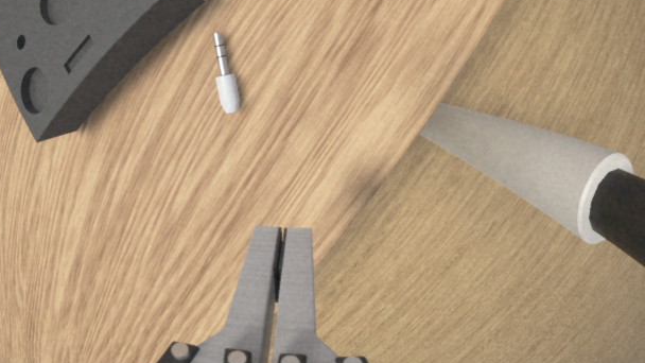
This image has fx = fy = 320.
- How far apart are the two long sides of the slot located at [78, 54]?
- 0.8 centimeters
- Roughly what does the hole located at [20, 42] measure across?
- 1.1 centimeters
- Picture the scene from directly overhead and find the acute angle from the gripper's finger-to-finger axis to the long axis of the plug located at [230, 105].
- 78°
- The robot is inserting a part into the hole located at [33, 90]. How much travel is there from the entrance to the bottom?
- 0.9 centimeters
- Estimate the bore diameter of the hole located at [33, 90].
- 3.3 centimeters
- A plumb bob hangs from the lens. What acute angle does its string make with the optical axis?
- 18°
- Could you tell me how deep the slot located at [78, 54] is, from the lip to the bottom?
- 0.5 centimeters
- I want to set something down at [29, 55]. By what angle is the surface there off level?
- 0°
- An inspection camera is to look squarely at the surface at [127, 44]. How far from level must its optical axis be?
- 0°
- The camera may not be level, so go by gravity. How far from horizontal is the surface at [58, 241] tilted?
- 0°
